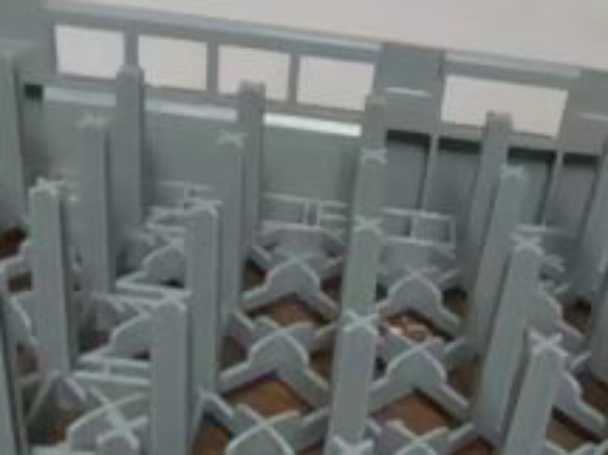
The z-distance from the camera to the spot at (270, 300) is 40.3 centimetres.
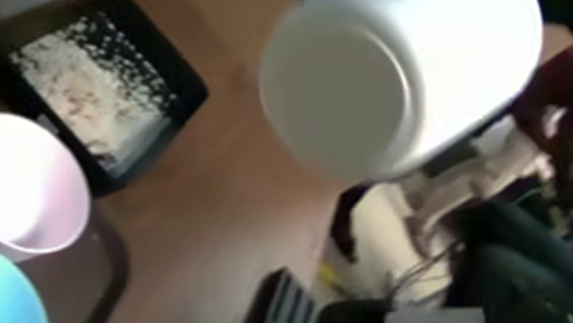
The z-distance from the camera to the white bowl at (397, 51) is 16.9 centimetres.
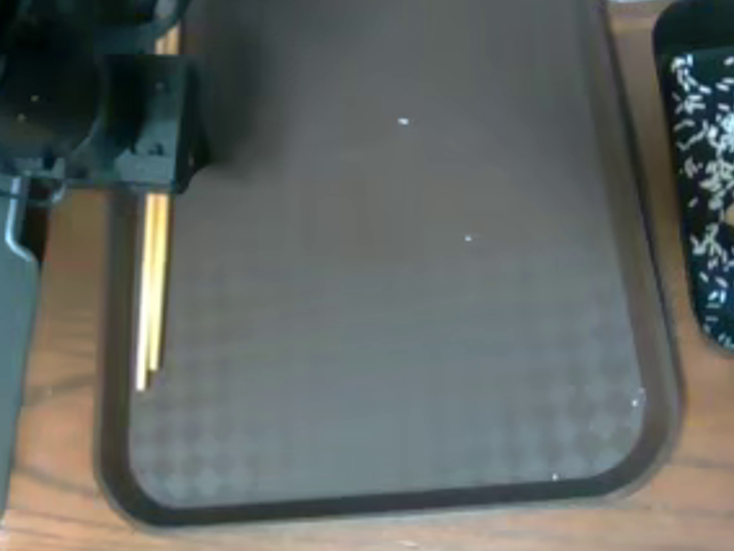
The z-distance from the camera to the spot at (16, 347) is 48.7 centimetres.
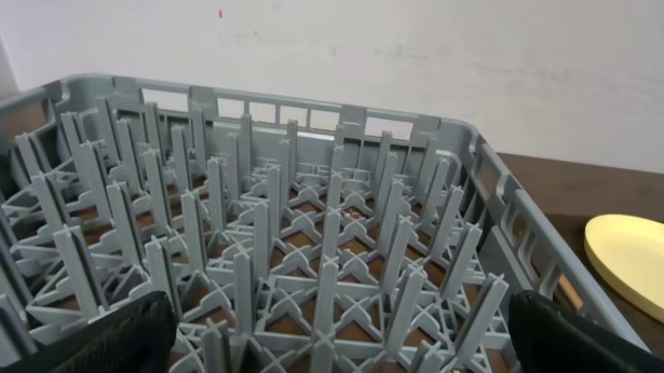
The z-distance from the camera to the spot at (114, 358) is 7.4 centimetres.
